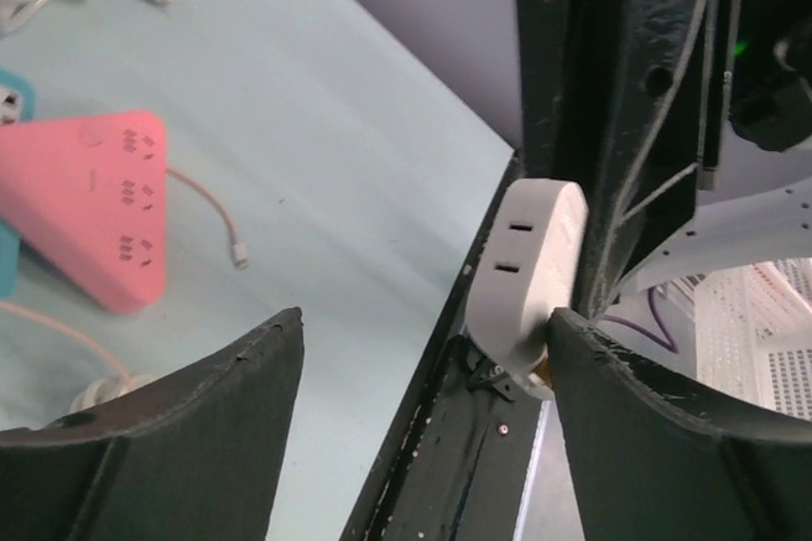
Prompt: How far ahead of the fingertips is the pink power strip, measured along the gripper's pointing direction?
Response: 163 millimetres.

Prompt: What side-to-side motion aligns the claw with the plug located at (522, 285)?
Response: 25 millimetres right.

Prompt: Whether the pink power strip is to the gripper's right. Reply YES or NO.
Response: NO.

